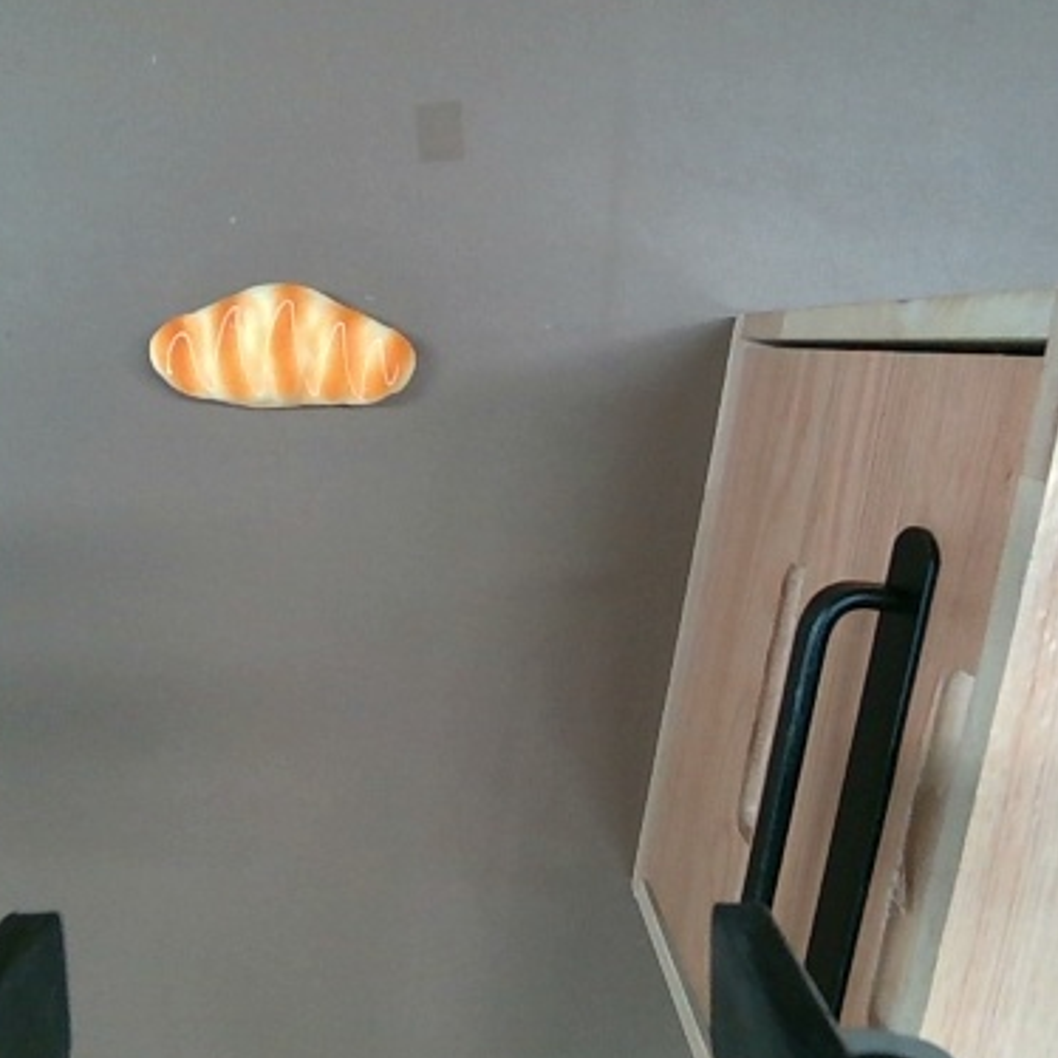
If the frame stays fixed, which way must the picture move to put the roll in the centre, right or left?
right
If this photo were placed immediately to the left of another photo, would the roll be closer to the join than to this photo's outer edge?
no
